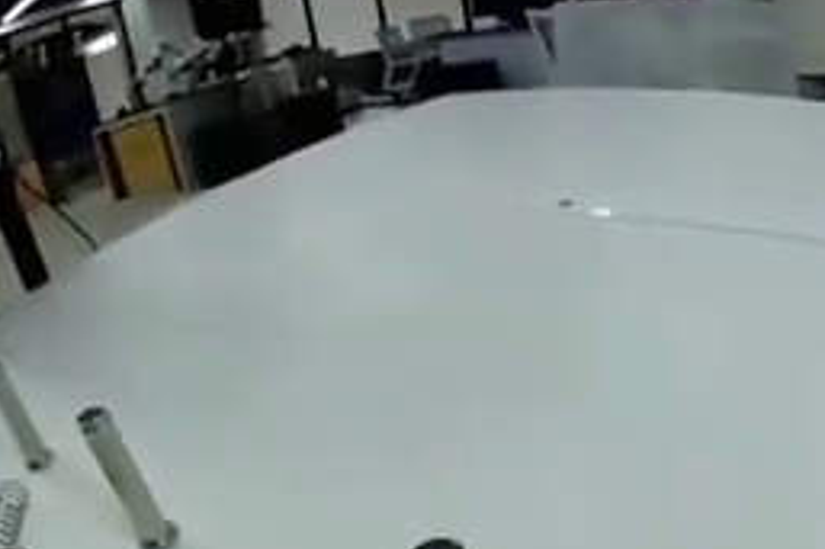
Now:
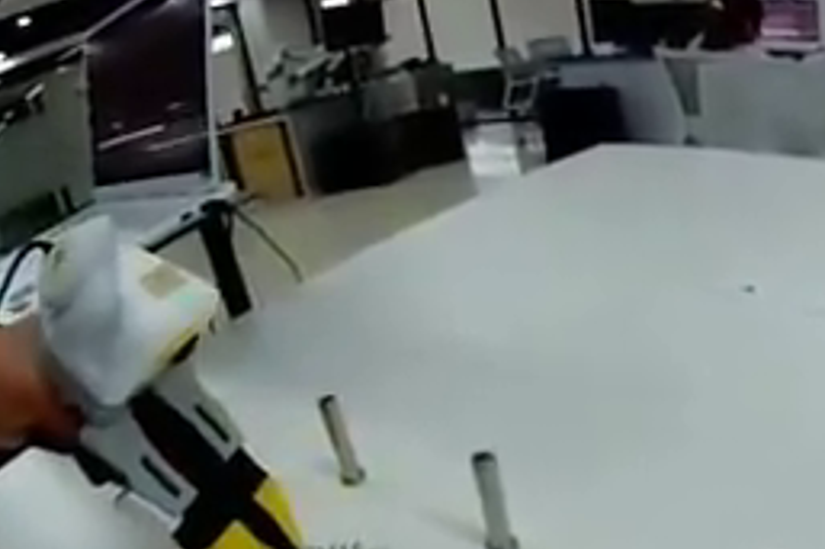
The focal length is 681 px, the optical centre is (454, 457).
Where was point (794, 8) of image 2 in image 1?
out of view
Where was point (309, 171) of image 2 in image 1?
[188, 165]
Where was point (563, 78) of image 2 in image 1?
[444, 55]
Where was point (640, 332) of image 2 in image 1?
[420, 259]
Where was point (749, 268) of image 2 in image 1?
[576, 184]
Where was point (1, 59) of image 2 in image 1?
out of view
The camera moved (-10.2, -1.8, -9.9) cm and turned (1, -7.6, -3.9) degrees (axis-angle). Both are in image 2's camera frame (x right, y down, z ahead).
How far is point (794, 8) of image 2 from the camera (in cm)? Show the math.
In image 1: out of view, so can't triangulate
Estimated depth: about 239.7 cm
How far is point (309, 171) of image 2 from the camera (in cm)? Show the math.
In image 1: (188, 165)
Lens distortion: too large to triangulate
Estimated depth: about 480.2 cm
